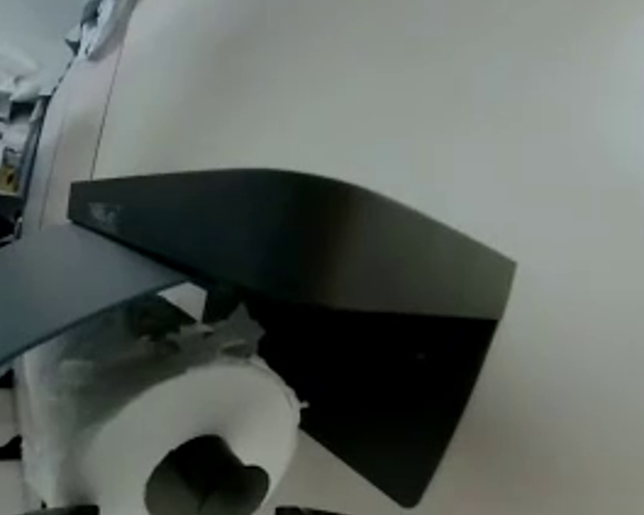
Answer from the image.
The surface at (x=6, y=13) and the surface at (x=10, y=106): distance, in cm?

Looks like 82.6 cm.

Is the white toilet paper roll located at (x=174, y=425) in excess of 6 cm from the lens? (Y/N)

Y.

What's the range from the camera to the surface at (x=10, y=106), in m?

2.397 m or so.

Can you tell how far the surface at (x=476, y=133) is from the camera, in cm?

Estimated at 15.0 cm.

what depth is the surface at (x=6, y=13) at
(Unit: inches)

It's 75.3 in away.

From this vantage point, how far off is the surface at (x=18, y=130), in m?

Close to 2.483 m.

